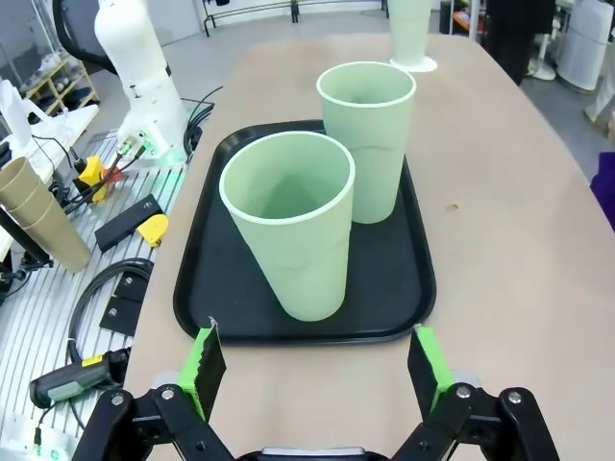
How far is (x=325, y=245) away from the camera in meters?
0.221

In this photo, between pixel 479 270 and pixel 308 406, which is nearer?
pixel 308 406

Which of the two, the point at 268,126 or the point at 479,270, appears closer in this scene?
the point at 479,270

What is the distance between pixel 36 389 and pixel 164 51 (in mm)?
3976

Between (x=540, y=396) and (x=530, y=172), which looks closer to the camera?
(x=540, y=396)

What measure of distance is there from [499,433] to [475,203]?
0.354 meters

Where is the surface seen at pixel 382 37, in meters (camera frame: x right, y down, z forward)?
(0.174, -0.488, 0.725)

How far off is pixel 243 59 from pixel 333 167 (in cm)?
62.8

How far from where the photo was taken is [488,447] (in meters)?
0.086

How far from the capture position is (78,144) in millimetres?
891

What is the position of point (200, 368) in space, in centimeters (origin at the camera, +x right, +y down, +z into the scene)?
(-3.8, 4.4, 11.2)

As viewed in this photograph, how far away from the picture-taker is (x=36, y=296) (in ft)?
1.835

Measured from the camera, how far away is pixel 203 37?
335.7 cm

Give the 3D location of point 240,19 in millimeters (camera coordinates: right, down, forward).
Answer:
(-800, -2563, 3404)

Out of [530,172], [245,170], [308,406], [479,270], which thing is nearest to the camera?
[245,170]

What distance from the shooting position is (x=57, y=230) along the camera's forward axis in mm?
504

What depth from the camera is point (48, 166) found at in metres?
0.732

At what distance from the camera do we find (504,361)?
27.4 centimetres

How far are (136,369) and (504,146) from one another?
21.73 inches

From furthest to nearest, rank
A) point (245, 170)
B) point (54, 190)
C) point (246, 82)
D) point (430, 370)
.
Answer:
point (54, 190) → point (246, 82) → point (245, 170) → point (430, 370)

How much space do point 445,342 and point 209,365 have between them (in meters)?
0.242

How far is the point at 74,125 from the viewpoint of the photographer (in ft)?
2.784

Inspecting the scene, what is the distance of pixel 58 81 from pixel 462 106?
333.7cm
